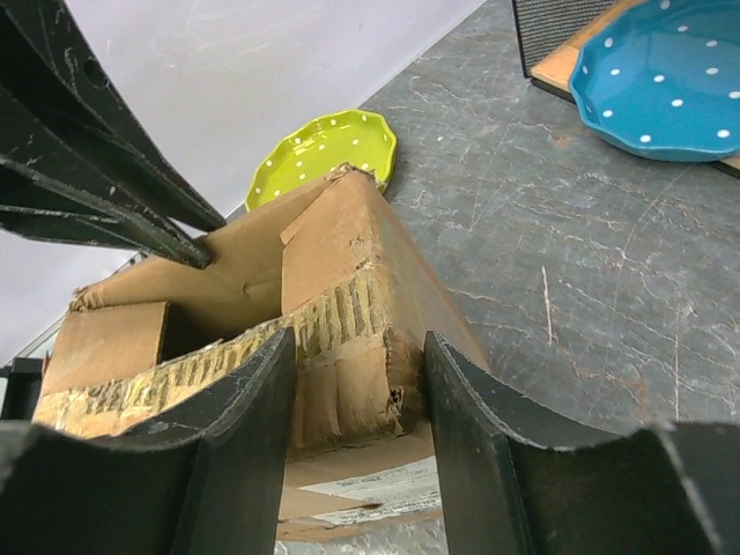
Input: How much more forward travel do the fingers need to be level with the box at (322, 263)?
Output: 32 millimetres
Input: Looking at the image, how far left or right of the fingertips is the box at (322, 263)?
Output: Left 15 millimetres
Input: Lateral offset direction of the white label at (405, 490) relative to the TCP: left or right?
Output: Right
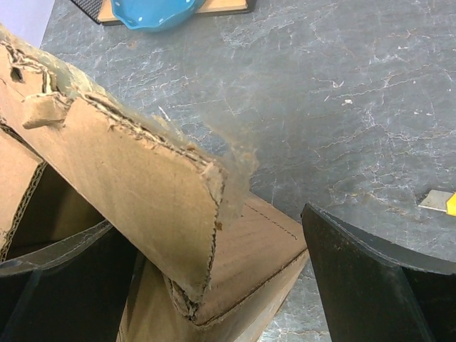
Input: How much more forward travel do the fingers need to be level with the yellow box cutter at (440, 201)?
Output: 56 millimetres
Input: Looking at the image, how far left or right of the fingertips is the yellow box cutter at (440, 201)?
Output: Right 192 millimetres
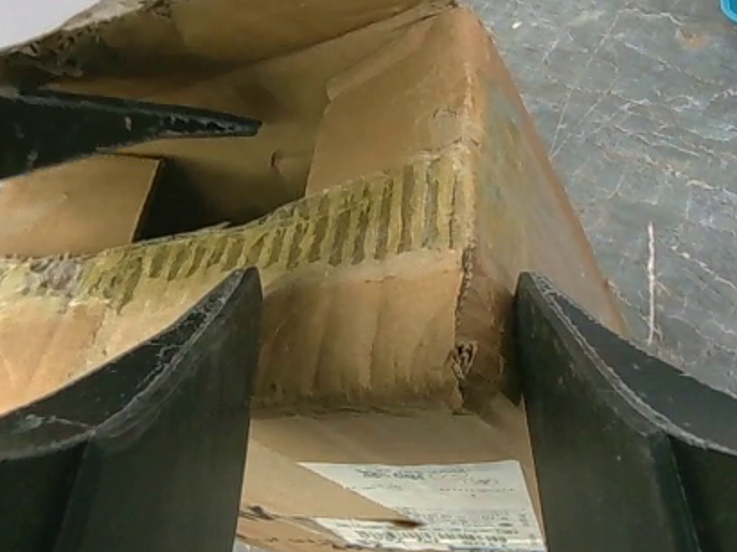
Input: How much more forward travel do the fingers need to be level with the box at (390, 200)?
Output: 15 millimetres
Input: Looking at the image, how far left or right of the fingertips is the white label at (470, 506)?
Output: Right 20 millimetres
